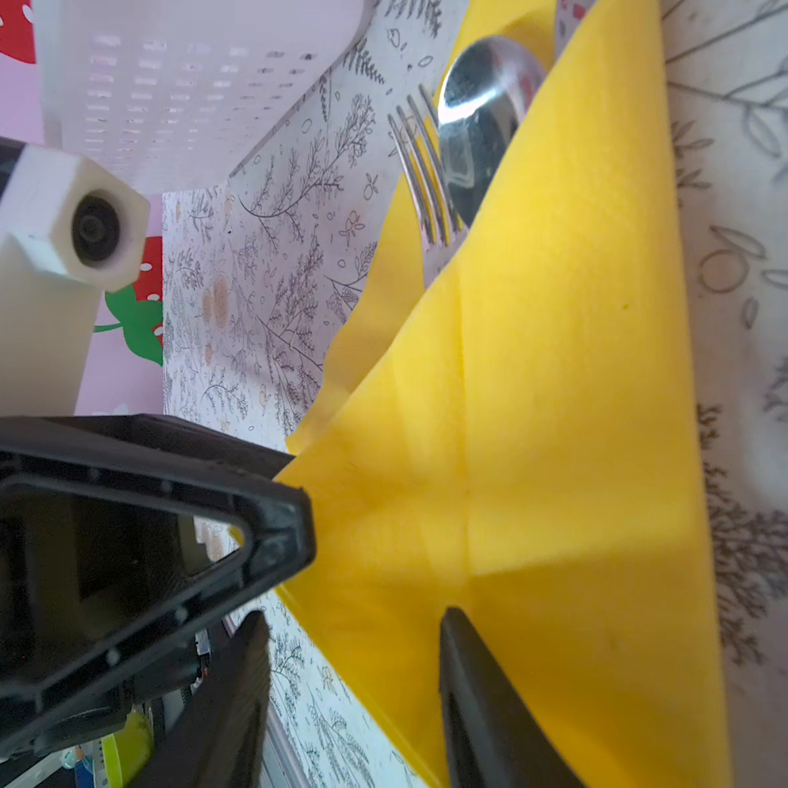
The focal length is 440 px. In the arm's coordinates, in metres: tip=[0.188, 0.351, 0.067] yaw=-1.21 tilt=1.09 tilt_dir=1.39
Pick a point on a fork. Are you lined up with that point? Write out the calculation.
Fork: at (442, 228)
Where the gripper would land, going straight down: (469, 595)
Offset right in the image ≈ -0.021 m
Offset up in the image ≈ 0.097 m
Image right, in the arm's axes = (cos(yaw), sin(yaw)) = (cos(-1.21), sin(-1.21)) = (0.353, -0.936)
Image up, in the arm's axes = (-sin(yaw), cos(yaw)) = (0.936, 0.353)
Move = offset right * image right + offset up * image up = -0.021 * (0.353, -0.936) + 0.097 * (0.936, 0.353) = (0.083, 0.054) m
New position = tip + move = (0.188, 0.351) + (0.083, 0.054) = (0.271, 0.405) m
Distance to move = sqrt(0.083^2 + 0.054^2) = 0.099 m
Lined up (within 0.02 m)? 0.099 >= 0.02, so no
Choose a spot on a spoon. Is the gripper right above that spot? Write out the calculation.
Spoon: at (494, 75)
Where the gripper would land, going straight down: (469, 595)
Offset right in the image ≈ 0.015 m
Offset up in the image ≈ 0.115 m
Image right, in the arm's axes = (cos(yaw), sin(yaw)) = (cos(-1.21), sin(-1.21)) = (0.353, -0.936)
Image up, in the arm's axes = (-sin(yaw), cos(yaw)) = (0.936, 0.353)
Move = offset right * image right + offset up * image up = 0.015 * (0.353, -0.936) + 0.115 * (0.936, 0.353) = (0.113, 0.027) m
New position = tip + move = (0.188, 0.351) + (0.113, 0.027) = (0.301, 0.378) m
Distance to move = sqrt(0.113^2 + 0.027^2) = 0.116 m
Lined up (within 0.02 m)? 0.116 >= 0.02, so no
